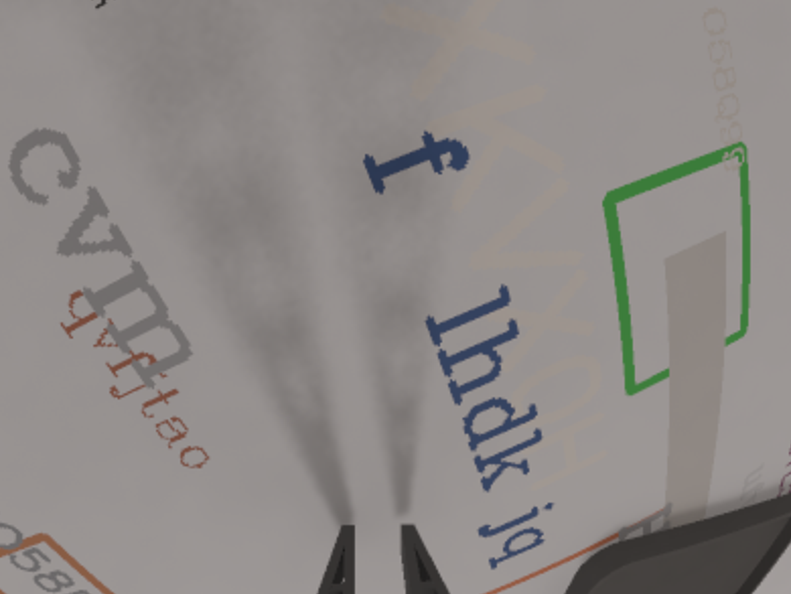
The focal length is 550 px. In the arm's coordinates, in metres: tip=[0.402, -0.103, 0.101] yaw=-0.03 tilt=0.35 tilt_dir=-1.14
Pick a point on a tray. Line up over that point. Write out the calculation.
Tray: pixel (664, 586)
Where the gripper would land: (374, 525)
Error right in the image ≈ 0.135 m
Error up in the image ≈ -0.081 m
Image right, in the arm's axes = (cos(yaw), sin(yaw)) = (cos(-0.03), sin(-0.03)) = (1.000, -0.030)
Image up, in the arm's axes = (-sin(yaw), cos(yaw)) = (0.030, 1.000)
Move = error right * image right + error up * image up = 0.135 * (1.000, -0.030) + (-0.081) * (0.030, 1.000) = (0.133, -0.085) m
New position = tip + move = (0.402, -0.103) + (0.133, -0.085) = (0.535, -0.188) m
Length of the move = sqrt(0.133^2 + (-0.085)^2) = 0.158 m
Lined up before the move (within 0.02 m)? 0.158 >= 0.02, so no
